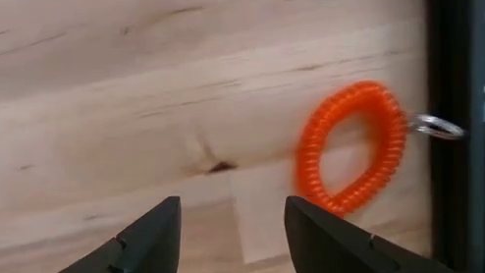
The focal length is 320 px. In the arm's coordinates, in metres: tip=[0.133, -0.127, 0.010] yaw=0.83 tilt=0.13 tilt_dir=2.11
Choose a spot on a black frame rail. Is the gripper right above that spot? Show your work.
Black frame rail: at (457, 173)
Where the gripper would land: (225, 174)
Gap right in the image ≈ 0.107 m
Gap up in the image ≈ 0.002 m
Image right, in the arm's axes = (cos(yaw), sin(yaw)) = (cos(0.83), sin(0.83)) = (0.675, 0.738)
Image up, in the arm's axes = (-sin(yaw), cos(yaw)) = (-0.738, 0.675)
Move = gap right × image right + gap up × image up = 0.107 × (0.675, 0.738) + 0.002 × (-0.738, 0.675) = (0.071, 0.080) m
New position = tip + move = (0.133, -0.127) + (0.071, 0.080) = (0.204, -0.047) m
Distance to move = √(0.071² + 0.080²) = 0.107 m
Lined up (within 0.02 m)? 0.107 ≥ 0.02, so no
